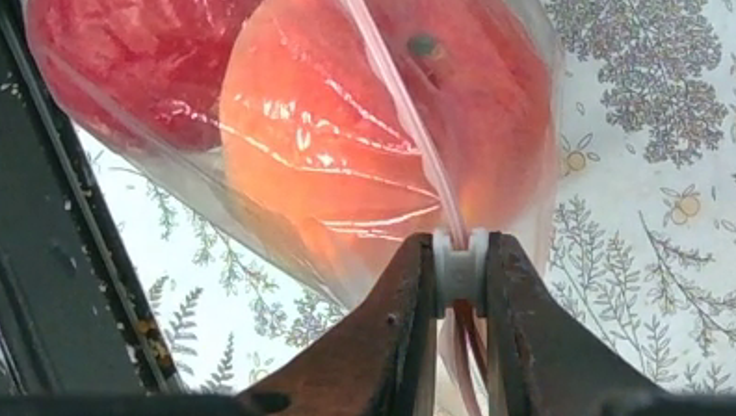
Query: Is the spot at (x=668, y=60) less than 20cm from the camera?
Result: No.
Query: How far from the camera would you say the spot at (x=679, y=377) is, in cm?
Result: Approx. 38.4cm.
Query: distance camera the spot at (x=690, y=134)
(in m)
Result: Approx. 0.396m.
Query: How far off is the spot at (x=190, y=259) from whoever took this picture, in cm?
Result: Approx. 43.9cm.
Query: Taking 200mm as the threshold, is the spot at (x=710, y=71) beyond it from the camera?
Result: Yes.
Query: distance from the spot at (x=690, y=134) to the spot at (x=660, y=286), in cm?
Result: Approx. 8.0cm.
